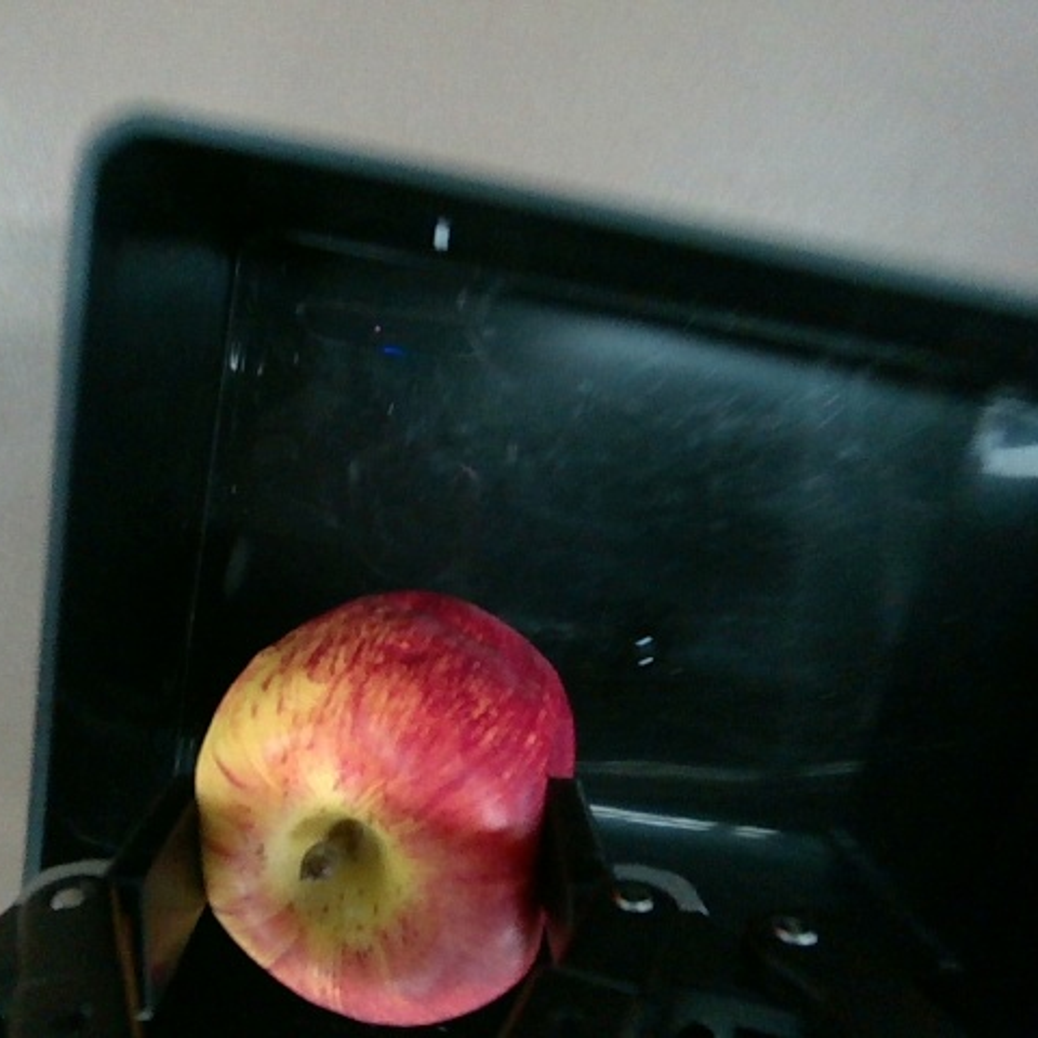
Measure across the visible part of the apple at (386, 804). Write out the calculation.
Actual span: about 5.8 cm
Edges: (195, 768), (539, 833)
Apparent span = sqrt((539 - 195)^2 + (833 - 768)^2) = 350 px
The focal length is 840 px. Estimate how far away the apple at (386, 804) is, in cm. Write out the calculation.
Distance from the camera = focal length * actual span / apparent span = 840 * 5.8 / 350 = 13.9 cm
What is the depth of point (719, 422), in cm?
26.3
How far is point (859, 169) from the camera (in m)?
0.25
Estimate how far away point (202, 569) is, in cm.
27.3
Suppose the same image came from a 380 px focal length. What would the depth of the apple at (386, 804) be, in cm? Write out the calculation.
Distance from the camera = focal length * actual span / apparent span = 380 * 5.8 / 350 = 6.3 cm
